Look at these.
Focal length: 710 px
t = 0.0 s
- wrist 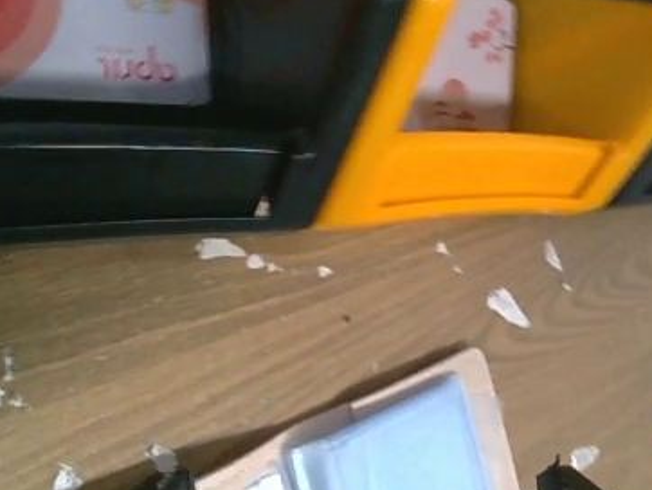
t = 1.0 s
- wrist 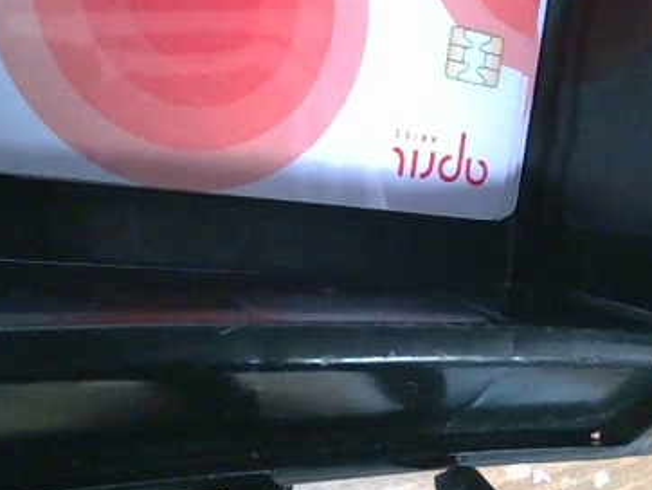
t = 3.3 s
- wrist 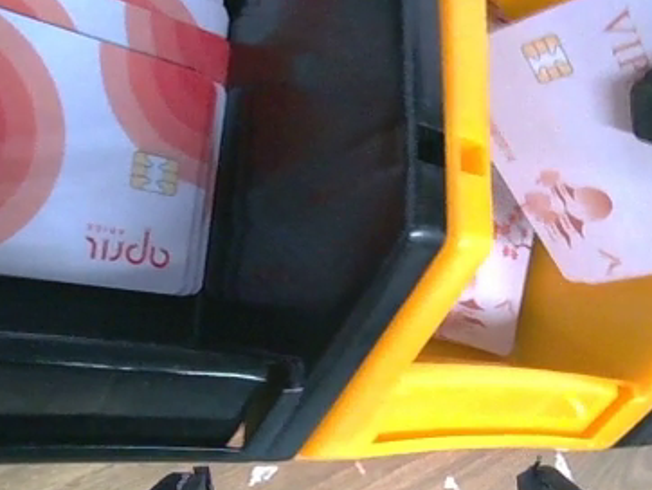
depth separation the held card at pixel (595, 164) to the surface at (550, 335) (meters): 0.05
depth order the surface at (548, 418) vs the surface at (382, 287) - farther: surface at (548, 418)
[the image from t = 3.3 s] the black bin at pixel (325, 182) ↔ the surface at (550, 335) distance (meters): 0.13
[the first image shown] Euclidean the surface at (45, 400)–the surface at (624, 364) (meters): 0.23
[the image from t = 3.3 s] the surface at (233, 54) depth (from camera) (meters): 0.18
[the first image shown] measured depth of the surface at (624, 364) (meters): 0.29
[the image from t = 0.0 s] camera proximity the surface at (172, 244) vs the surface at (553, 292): surface at (172, 244)
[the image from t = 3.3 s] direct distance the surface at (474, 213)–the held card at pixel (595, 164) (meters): 0.07
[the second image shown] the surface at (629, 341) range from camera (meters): 0.09
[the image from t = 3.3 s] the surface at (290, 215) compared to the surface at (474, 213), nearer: surface at (474, 213)
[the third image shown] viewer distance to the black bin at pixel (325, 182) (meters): 0.14
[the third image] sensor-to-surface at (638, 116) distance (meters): 0.16
